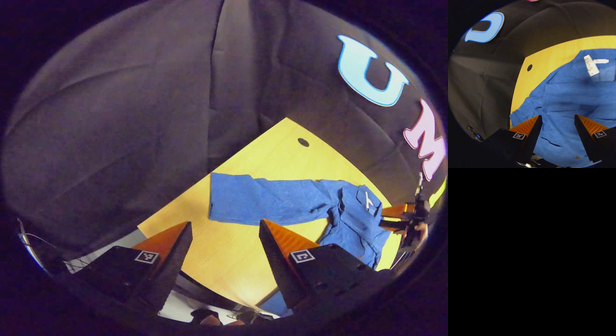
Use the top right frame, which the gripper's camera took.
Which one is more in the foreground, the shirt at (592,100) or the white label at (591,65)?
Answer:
shirt
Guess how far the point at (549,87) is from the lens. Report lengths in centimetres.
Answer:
28.4
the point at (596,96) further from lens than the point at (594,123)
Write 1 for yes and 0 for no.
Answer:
1
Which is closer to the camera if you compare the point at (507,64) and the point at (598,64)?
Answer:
point at (598,64)
